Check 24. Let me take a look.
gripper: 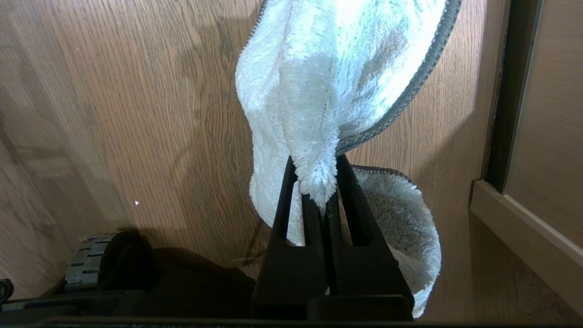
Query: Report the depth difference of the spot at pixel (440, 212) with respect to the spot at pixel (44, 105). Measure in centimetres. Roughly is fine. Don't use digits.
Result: eight centimetres
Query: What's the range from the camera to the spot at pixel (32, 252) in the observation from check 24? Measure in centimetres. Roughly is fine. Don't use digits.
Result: fifty-five centimetres
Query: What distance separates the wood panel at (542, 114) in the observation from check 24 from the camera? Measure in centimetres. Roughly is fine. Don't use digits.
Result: thirty-five centimetres
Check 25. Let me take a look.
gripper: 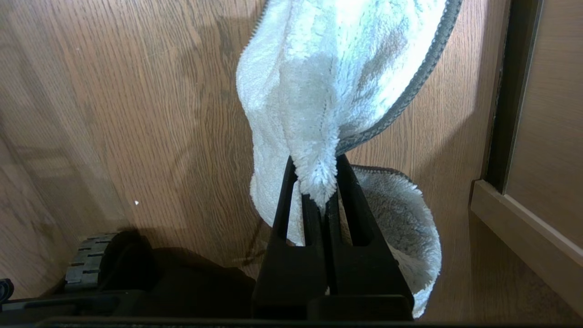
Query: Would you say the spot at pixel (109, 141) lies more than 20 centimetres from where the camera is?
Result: yes
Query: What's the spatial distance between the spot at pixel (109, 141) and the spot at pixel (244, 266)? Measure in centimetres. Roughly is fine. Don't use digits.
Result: thirty-two centimetres
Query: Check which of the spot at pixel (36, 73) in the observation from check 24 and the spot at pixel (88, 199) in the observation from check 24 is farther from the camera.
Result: the spot at pixel (88, 199) in the observation from check 24
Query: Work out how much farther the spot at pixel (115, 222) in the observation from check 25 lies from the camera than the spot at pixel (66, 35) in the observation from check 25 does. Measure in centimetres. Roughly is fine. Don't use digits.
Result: twelve centimetres
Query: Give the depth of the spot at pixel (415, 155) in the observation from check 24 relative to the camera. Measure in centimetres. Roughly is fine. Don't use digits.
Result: forty-eight centimetres
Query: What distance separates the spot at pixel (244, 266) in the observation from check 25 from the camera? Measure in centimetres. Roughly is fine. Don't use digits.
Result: fifty-six centimetres
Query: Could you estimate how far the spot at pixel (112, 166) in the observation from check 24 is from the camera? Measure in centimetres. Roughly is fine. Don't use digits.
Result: forty-eight centimetres
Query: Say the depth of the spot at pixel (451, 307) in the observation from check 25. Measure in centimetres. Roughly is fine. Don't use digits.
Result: sixty-one centimetres
